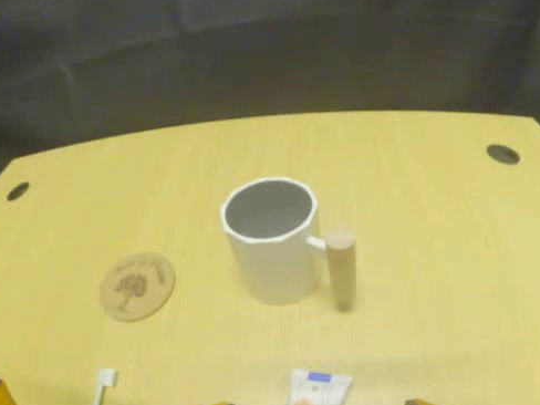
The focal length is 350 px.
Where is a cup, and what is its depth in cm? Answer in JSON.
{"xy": [269, 209], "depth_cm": 34.0}
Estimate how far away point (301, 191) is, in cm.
31.4
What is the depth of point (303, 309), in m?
0.328
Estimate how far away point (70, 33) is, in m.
0.419
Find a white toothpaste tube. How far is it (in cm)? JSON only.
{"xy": [318, 388], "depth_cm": 26.2}
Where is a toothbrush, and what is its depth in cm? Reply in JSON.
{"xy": [106, 372], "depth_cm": 27.4}
